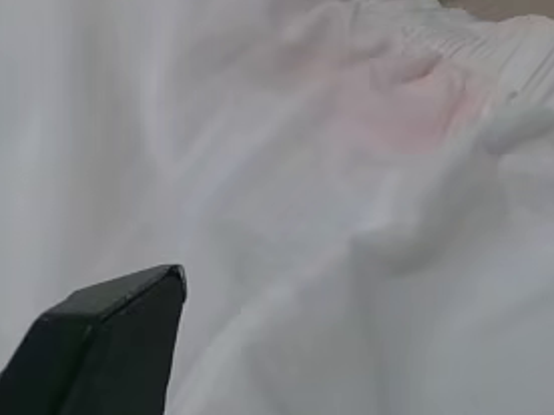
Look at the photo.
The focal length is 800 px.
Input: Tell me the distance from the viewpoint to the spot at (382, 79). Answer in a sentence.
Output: It's about 23.5 cm away.
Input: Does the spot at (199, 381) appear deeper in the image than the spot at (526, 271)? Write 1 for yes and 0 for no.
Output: 0
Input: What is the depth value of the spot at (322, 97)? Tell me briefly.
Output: 23.0 cm from the camera.
